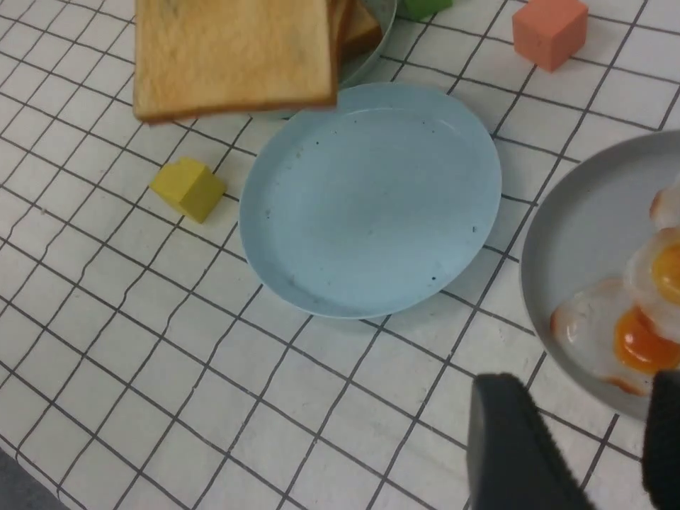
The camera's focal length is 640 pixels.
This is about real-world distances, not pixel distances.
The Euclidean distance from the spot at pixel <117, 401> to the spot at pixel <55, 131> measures 29 cm.
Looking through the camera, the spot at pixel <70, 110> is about 62 cm away.
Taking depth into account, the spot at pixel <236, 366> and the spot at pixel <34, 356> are 18 cm apart.
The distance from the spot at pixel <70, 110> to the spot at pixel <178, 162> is 19 cm.
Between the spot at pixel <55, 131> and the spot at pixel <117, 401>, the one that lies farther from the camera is the spot at pixel <55, 131>.
